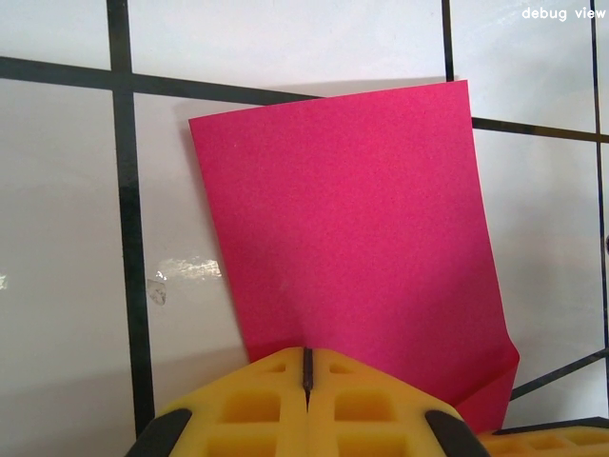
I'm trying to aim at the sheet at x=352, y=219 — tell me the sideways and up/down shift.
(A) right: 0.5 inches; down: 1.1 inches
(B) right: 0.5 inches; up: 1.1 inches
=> (B)
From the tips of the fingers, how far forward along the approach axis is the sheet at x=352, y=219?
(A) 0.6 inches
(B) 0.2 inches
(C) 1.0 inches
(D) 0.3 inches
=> (C)
